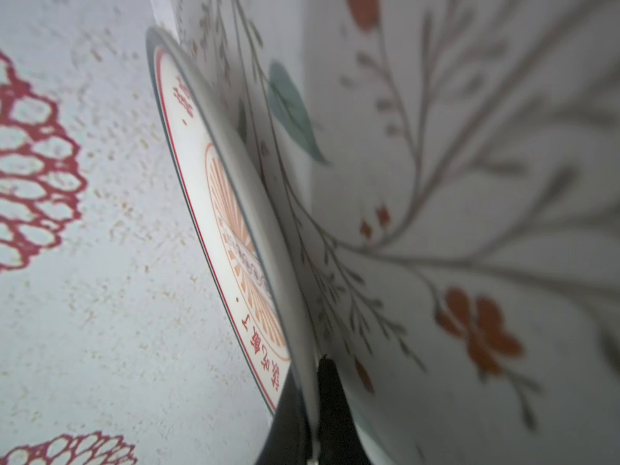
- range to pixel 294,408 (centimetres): 7
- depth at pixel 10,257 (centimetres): 20
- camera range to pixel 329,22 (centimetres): 5
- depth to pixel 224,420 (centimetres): 45
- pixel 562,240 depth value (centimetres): 3
